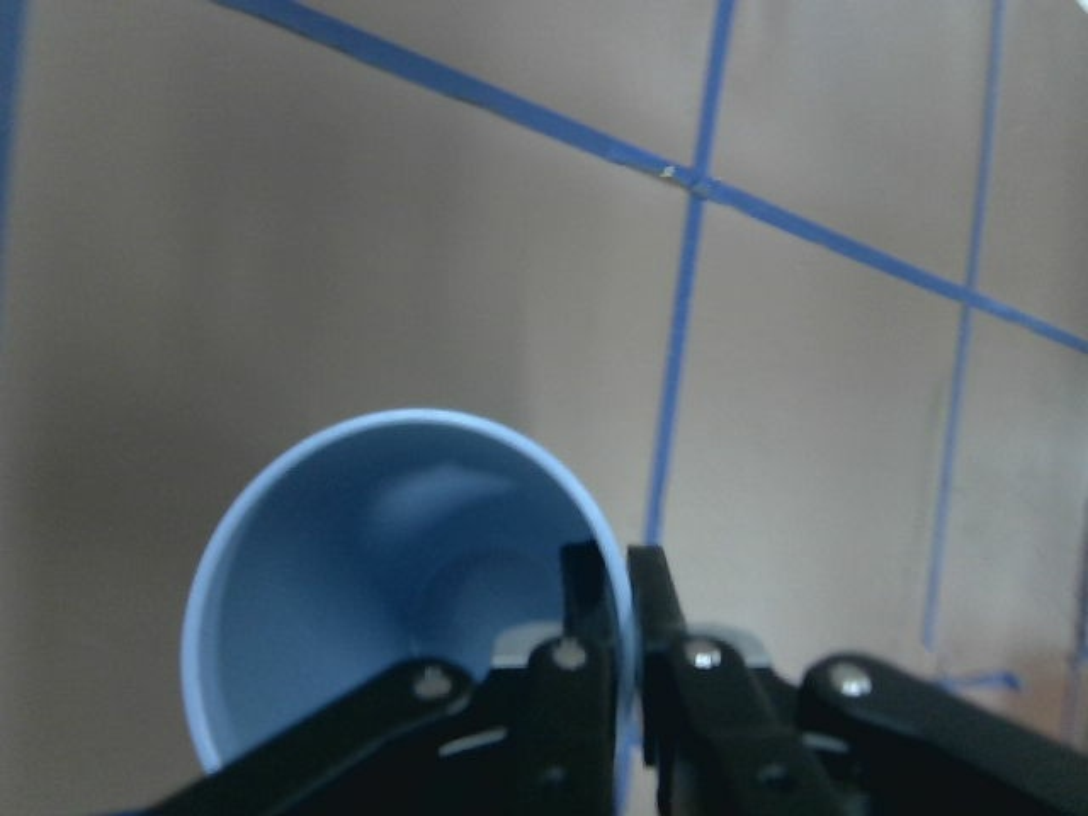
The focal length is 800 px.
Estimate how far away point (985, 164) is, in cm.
48.4
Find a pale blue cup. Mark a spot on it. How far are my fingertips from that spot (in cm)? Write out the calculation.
Where the fingertips would meet: at (615, 598), depth: about 15.9 cm
Pale blue cup: at (402, 536), depth: about 20.6 cm
Forward = object depth - fingertip depth = 20.6 - 15.9 = 4.7 cm
Right of the fingertips: about -5.2 cm
Down from the fingertips: about -0.5 cm
Straight-line distance = sqrt(forward^2 + right^2 + down^2) = sqrt(4.7^2 + (-5.2)^2 + (-0.5)^2) = 7.0 cm
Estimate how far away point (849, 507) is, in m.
0.42
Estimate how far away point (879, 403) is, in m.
0.43
